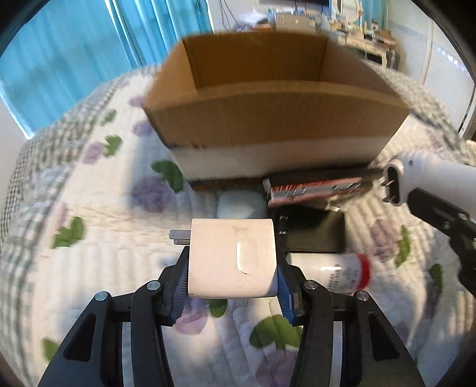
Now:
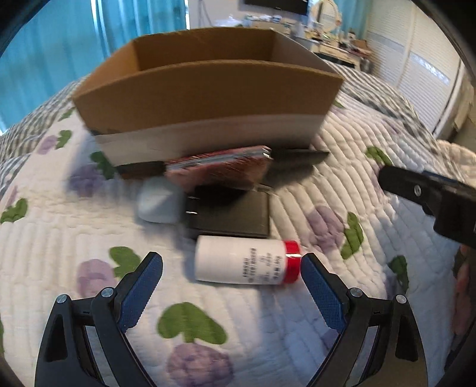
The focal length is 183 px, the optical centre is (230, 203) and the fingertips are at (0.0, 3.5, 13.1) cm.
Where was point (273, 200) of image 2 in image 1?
[345, 216]
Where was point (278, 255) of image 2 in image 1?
[356, 269]
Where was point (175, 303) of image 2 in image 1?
[266, 316]
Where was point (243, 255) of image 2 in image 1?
[330, 271]
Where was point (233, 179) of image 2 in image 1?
[315, 200]
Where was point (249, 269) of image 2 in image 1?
[333, 282]
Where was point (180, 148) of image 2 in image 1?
[260, 166]
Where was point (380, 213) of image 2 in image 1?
[424, 225]
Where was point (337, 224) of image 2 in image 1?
[393, 235]
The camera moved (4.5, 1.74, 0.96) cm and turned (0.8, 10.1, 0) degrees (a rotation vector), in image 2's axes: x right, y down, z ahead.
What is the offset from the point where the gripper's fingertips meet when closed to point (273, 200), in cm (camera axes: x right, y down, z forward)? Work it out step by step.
Same point in image 1: (345, 216)
Lens distortion: too large to triangulate
Depth by eye: about 17.8 cm
Right of the camera = (x - centre x) * depth / focal length = (273 - 230) * 17.8 / 183 = 4.2 cm
Down from the camera = (y - centre y) * depth / focal length = (200 - 203) * 17.8 / 183 = -0.3 cm
Offset = (right, down, depth) - fingertips = (4.2, -0.3, 17.8) - (0.0, 3.5, 13.1) = (4.2, -3.8, 4.7) cm
If I closed now, would that point be between the fingertips? no
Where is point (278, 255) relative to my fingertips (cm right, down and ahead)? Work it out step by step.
Same point in image 1: (356, 269)
Lens distortion: too large to triangulate
Depth by eye: about 12.1 cm
Right of the camera: about 3.3 cm
Down from the camera: about 3.6 cm
Offset = (right, down, depth) - fingertips = (3.3, 3.6, 12.1) - (0.0, 3.5, 13.1) = (3.3, 0.1, -1.0) cm
If I closed now, would that point be between the fingertips? maybe
